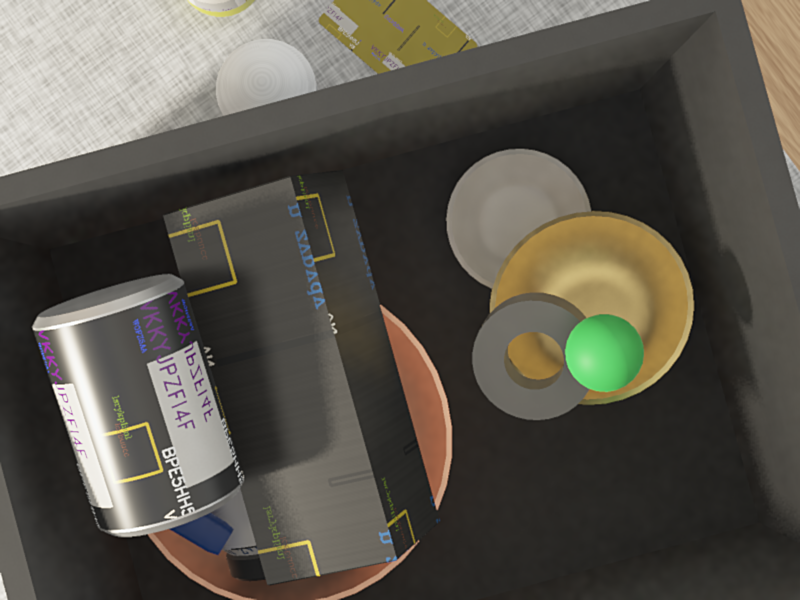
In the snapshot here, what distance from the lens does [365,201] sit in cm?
89.5

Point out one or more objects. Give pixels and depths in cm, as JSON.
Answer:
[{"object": "ball", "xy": [262, 75], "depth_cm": 84.0}, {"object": "bowl", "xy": [601, 282], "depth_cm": 84.5}]

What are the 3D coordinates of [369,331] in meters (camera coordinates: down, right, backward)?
(0.016, -0.016, -0.749)

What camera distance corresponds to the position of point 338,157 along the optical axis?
0.833 meters

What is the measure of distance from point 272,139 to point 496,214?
22.5 centimetres

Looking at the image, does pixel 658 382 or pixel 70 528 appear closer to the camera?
pixel 70 528

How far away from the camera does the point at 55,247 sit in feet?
2.931

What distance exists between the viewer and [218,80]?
2.814 feet

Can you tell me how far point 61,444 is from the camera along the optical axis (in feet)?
2.611

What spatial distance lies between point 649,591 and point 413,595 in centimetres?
16.6

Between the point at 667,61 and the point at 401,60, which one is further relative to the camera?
the point at 401,60

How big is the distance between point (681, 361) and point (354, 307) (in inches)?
9.86

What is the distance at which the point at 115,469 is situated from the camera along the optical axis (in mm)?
678

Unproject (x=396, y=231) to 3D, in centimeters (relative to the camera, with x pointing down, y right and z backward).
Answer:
(-4.2, -0.2, -89.5)

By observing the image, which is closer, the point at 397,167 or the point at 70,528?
the point at 70,528

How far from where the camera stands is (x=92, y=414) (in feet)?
2.212

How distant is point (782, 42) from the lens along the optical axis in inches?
72.00

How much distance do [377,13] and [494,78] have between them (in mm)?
219
